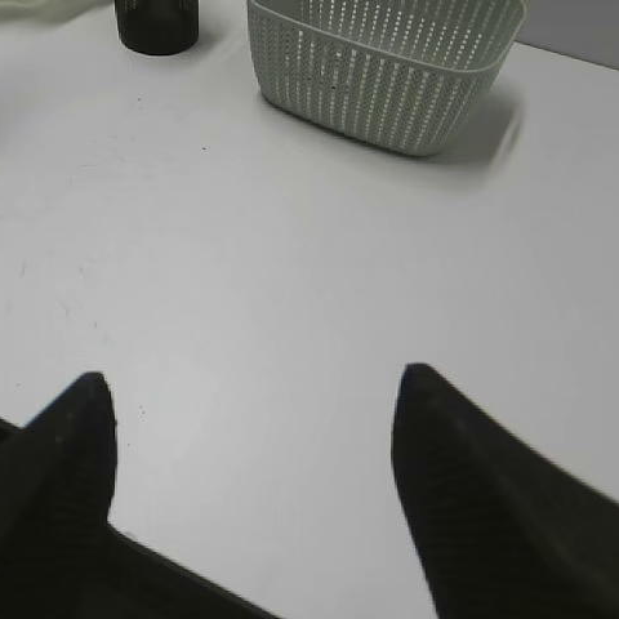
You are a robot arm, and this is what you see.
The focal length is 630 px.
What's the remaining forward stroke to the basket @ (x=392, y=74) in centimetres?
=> 37.9 centimeters
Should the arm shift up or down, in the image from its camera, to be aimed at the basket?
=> up
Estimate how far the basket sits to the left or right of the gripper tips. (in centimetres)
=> right 10.4 centimeters
